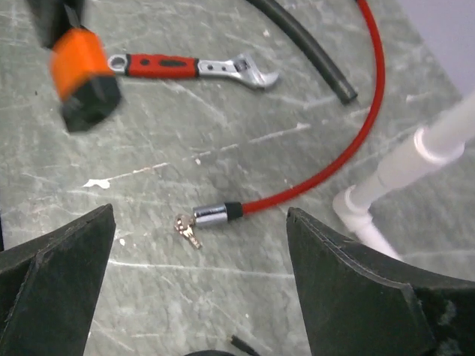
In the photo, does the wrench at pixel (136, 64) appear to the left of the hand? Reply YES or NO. YES
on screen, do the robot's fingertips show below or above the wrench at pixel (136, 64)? below
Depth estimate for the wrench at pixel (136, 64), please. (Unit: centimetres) 47.6
